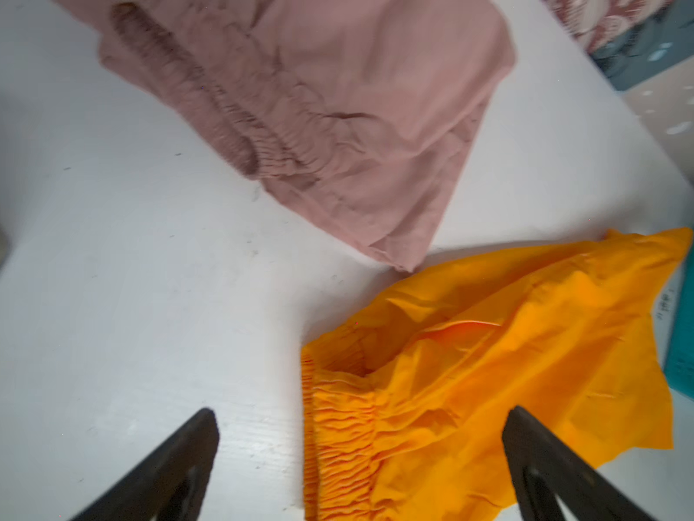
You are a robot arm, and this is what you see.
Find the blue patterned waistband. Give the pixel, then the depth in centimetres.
No blue patterned waistband in view, so I can't say.
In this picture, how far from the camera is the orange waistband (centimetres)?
Looks like 19.9 centimeters.
